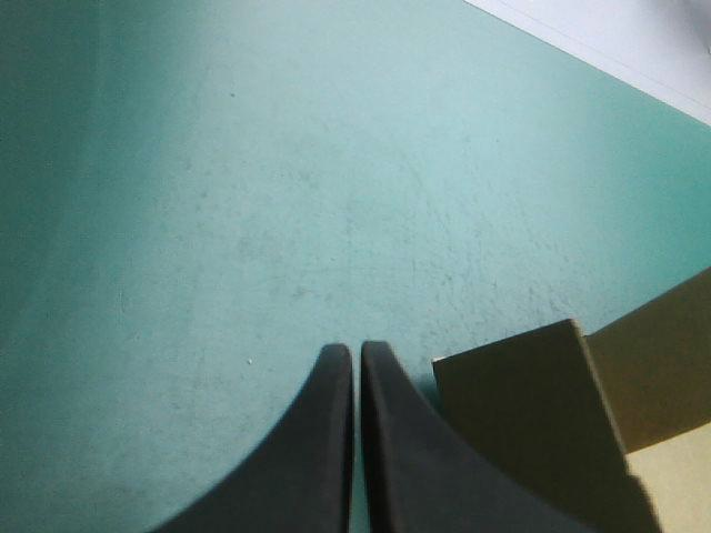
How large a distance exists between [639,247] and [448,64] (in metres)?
0.233

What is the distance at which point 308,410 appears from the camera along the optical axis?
0.088 m

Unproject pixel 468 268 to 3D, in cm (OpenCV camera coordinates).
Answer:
(8.0, 2.0, 37.5)

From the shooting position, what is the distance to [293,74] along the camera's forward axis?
38.3 cm

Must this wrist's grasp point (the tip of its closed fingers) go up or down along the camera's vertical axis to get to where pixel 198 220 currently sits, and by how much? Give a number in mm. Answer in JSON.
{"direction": "up", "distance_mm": 42}

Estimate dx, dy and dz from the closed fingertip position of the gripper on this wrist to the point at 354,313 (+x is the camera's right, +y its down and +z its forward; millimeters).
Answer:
(0, 11, 193)

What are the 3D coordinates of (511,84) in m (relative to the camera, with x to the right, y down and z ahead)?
(0.150, -0.145, 0.519)

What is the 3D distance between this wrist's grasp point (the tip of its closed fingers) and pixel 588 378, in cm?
13.6

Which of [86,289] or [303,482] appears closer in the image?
[303,482]

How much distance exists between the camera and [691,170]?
2.010ft

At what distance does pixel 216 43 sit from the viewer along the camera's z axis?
1.189 feet

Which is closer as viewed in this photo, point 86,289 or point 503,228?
point 86,289

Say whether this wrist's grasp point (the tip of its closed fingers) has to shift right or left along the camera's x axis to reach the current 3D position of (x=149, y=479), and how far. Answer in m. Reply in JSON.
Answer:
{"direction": "left", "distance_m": 0.084}

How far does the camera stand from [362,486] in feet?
0.894

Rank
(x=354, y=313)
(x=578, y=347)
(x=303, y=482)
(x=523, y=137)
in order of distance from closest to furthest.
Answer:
(x=303, y=482) < (x=578, y=347) < (x=354, y=313) < (x=523, y=137)

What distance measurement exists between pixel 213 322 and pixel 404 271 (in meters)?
0.128

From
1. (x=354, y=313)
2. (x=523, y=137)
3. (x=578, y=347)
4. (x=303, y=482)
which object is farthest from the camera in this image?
(x=523, y=137)

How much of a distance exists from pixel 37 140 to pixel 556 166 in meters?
0.399

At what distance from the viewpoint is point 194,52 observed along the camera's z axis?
35.0 centimetres

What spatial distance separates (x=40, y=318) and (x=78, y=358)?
23 millimetres

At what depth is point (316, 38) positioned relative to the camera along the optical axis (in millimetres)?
415

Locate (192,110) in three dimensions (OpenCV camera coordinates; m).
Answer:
(-0.094, -0.077, 0.327)

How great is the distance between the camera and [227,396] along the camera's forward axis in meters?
0.257

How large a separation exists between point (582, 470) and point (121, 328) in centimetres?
20.2

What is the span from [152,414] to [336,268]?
12.7cm

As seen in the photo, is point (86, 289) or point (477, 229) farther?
point (477, 229)

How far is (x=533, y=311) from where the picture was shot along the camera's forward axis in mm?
386
